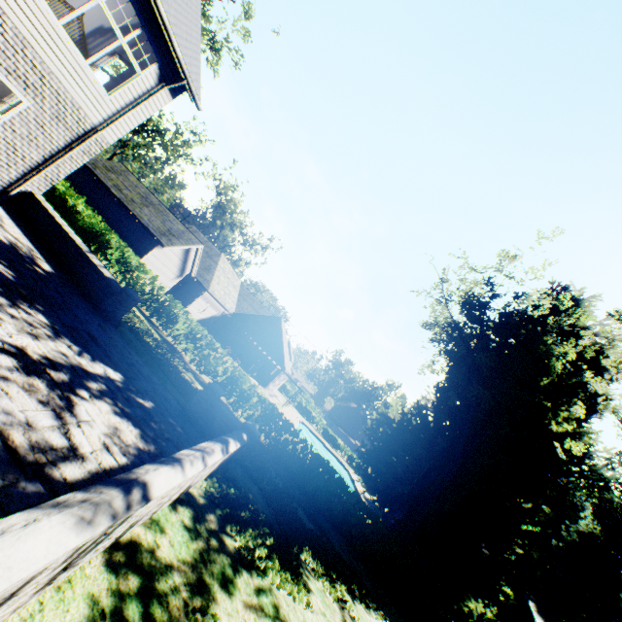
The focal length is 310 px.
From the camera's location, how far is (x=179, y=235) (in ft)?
79.4

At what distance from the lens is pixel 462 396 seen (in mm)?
22016

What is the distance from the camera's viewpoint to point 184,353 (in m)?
18.1

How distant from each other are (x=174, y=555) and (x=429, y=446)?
72.8 feet

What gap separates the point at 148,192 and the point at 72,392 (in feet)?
86.7

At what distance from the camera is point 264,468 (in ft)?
42.2

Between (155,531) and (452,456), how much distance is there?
19.4 meters

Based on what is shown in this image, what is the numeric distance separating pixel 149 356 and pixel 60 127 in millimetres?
7081

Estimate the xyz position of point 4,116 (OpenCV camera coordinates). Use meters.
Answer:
(-7.85, -4.99, 7.96)

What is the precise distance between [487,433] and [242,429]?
61.3 feet

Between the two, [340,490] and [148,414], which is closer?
[148,414]

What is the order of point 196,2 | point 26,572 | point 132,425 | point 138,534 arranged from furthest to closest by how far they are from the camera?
1. point 196,2
2. point 132,425
3. point 138,534
4. point 26,572

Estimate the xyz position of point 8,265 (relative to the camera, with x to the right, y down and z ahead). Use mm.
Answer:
(-6137, -916, 6305)

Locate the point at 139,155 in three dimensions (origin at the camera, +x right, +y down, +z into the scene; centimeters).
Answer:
(-1853, -1685, 3359)

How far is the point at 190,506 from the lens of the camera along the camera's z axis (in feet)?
16.4

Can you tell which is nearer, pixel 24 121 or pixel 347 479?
pixel 24 121

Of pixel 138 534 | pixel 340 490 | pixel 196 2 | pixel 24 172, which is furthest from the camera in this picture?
pixel 340 490

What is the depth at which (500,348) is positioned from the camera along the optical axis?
673 inches

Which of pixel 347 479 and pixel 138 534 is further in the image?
pixel 347 479

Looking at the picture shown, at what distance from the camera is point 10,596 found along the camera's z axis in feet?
6.08

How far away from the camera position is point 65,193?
781 inches

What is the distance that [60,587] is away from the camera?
102 inches

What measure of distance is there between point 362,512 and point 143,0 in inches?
798
